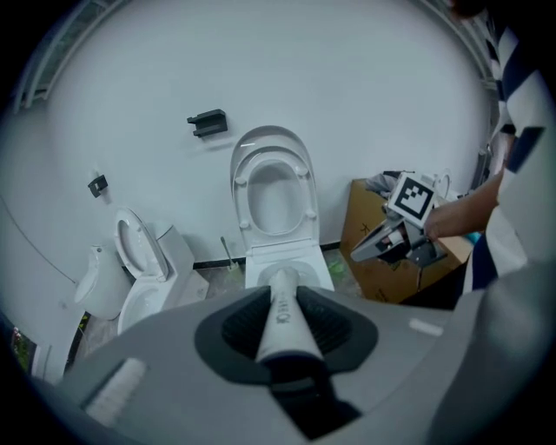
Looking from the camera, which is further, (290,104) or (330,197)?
(330,197)

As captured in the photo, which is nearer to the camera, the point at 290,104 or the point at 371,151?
the point at 290,104

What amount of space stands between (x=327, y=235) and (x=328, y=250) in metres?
0.186

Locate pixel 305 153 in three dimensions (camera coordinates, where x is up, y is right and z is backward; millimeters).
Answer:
(284, 105, -500)

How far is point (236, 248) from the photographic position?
102.7 cm

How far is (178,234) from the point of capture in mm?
705

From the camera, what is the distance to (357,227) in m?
0.812

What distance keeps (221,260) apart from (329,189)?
1.046 m

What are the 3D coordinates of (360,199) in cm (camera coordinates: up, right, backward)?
(14.1, 50.3, -74.1)

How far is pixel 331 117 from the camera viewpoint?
588 millimetres

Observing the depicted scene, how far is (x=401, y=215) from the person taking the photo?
0.165m

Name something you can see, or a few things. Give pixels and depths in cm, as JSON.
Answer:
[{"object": "handle", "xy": [284, 307], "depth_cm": 9.2}, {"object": "toilet", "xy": [314, 268], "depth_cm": 55.8}]

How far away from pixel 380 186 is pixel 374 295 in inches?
25.72

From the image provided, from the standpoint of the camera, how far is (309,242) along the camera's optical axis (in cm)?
64.4

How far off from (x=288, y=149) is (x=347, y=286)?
0.971m

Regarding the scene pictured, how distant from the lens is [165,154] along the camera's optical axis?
1.930 ft

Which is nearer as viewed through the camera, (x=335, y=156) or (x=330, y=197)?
(x=335, y=156)

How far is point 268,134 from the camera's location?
478 mm
